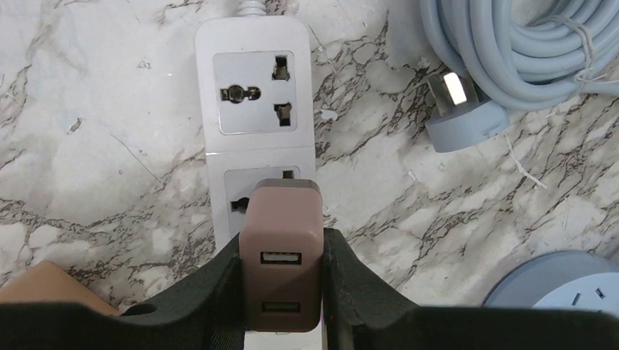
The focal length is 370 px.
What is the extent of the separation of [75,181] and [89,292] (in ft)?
0.204

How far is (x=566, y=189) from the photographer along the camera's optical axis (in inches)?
8.50

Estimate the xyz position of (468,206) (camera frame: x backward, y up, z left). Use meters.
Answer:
(-0.212, -0.018, -0.091)

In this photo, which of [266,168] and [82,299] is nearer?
[266,168]

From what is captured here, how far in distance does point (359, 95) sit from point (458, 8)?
6.4cm

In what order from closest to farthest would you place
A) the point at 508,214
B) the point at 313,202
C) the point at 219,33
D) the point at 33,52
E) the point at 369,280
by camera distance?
the point at 369,280 → the point at 313,202 → the point at 219,33 → the point at 33,52 → the point at 508,214

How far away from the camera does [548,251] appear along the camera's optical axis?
0.730 ft

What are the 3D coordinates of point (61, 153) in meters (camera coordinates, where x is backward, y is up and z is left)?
(-0.186, 0.011, 0.125)

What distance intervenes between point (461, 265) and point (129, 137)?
0.647 feet

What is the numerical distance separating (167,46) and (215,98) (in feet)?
0.155

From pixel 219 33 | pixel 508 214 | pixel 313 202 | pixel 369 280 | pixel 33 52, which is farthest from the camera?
pixel 508 214

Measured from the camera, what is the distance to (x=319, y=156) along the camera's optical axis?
0.652 feet

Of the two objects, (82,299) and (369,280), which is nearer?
(369,280)

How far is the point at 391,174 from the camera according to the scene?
20.4 centimetres

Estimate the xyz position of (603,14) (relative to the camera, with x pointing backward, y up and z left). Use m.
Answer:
(-0.160, 0.068, -0.124)

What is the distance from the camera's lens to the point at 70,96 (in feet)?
0.595

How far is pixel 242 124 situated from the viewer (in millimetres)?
162

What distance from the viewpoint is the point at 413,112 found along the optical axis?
199 millimetres

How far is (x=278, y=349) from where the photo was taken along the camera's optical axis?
0.715 feet

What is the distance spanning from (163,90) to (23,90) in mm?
66

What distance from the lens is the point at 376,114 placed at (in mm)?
197

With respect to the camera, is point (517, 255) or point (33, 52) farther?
point (517, 255)

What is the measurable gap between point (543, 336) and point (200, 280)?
3.02 inches
